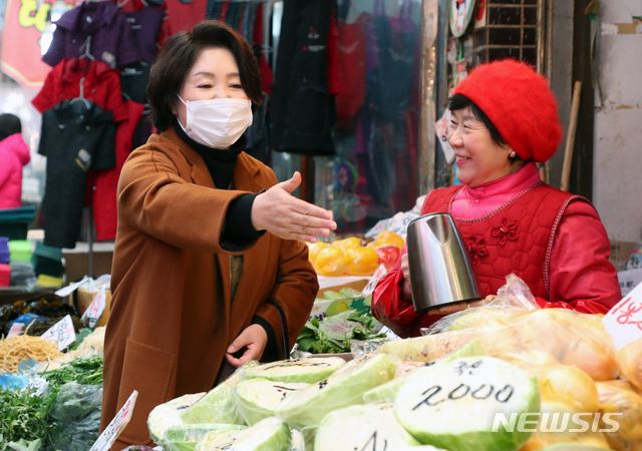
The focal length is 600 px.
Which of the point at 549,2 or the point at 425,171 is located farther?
the point at 425,171

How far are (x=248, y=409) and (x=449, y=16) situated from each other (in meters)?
3.64

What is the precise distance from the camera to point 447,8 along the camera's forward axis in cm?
413

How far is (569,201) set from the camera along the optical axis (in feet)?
6.07

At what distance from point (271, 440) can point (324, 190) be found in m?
5.39

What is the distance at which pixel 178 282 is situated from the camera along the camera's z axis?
1763mm

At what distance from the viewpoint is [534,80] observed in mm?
1919

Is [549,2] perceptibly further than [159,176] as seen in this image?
Yes

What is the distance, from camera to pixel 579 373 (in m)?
0.89

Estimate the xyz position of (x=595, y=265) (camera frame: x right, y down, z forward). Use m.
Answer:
(0.80, 0.12, 1.74)

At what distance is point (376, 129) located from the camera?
584cm

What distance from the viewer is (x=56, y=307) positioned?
4484mm

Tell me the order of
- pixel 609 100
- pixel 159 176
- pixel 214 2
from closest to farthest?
pixel 159 176
pixel 609 100
pixel 214 2

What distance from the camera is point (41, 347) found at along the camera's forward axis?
3480 millimetres

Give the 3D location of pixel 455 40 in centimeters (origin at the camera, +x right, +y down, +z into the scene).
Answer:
(91, -125, 403)

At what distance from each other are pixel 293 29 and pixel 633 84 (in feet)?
9.86

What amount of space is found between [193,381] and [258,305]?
33 centimetres

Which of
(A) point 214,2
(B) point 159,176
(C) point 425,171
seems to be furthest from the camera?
(A) point 214,2

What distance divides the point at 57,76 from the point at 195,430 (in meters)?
5.53

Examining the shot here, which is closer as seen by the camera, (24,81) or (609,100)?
(609,100)

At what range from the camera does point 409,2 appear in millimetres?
5367

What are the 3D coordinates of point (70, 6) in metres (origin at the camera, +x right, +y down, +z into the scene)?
(-2.70, -2.36, 6.44)

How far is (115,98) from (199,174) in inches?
171
